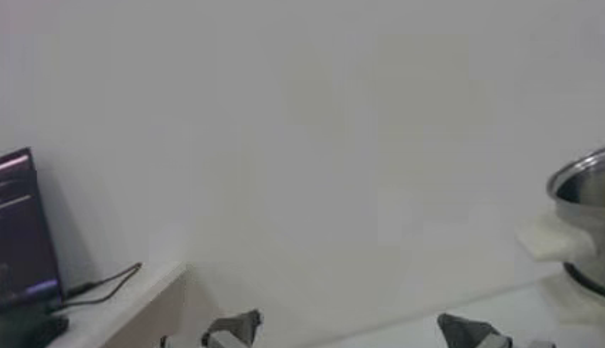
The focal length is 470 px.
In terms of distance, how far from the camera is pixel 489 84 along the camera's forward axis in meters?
0.664

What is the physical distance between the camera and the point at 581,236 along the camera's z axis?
13.63 inches

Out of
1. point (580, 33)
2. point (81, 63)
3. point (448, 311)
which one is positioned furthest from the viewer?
point (81, 63)

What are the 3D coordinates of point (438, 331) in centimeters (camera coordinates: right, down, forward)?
(19.8, 23.0, 65.5)

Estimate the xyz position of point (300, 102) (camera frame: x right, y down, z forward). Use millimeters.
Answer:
(-2, -105, 711)

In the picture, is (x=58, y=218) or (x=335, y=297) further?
(x=58, y=218)

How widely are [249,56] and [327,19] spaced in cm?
12.7

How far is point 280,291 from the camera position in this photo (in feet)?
2.490

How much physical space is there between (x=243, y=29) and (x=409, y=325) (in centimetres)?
51.4

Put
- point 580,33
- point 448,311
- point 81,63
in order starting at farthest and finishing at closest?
point 81,63 → point 448,311 → point 580,33

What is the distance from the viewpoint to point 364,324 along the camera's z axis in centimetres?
74.3

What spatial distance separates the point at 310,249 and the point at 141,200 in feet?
0.936

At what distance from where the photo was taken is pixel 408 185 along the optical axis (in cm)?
70.3

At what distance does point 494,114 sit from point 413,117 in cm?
11.7

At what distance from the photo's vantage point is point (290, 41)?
2.298 feet

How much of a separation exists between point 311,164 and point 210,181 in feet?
0.536

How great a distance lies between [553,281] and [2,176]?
80.2cm

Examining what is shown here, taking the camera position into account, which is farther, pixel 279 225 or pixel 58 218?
pixel 58 218

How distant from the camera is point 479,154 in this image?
680 mm

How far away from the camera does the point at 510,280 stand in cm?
69.7

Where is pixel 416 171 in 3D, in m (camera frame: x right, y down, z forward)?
(0.173, -0.004, 0.698)

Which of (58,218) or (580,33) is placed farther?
(58,218)

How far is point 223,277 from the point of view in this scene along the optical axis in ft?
2.529
